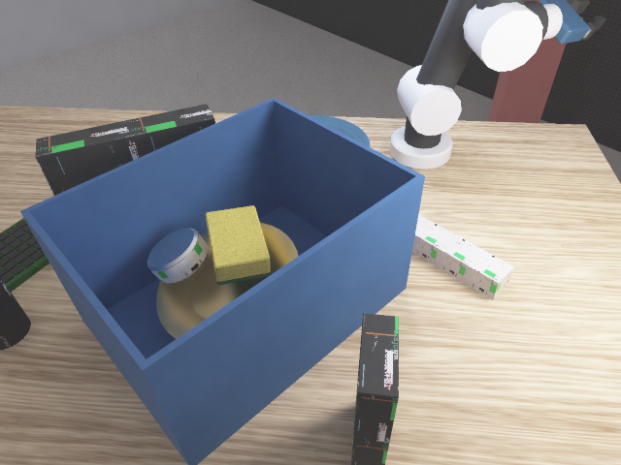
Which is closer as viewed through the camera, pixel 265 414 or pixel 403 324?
pixel 265 414

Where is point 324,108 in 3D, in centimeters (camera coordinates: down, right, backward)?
(-73.7, 8.4, -287.7)

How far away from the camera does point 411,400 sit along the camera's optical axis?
627 millimetres

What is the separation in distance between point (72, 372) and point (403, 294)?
19.39 inches

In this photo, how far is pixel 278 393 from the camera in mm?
633

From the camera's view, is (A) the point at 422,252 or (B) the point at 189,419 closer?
(B) the point at 189,419

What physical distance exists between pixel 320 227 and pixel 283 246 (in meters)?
0.16

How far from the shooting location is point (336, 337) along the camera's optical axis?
26.43 inches

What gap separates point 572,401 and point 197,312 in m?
0.51

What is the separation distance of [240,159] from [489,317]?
458 mm

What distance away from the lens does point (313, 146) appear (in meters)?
0.75

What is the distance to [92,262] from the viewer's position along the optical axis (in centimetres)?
68.3

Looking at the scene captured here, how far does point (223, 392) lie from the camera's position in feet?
1.75

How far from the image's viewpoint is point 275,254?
0.70m

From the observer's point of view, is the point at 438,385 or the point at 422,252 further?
the point at 422,252

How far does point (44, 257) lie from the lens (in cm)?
81.6

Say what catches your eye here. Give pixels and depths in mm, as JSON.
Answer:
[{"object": "sponge", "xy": [237, 245], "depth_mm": 655}, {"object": "can", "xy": [178, 256], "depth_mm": 665}, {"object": "box", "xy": [375, 388], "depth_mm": 433}]

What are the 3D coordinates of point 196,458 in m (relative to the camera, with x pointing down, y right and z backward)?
(0.266, -0.134, -0.566)
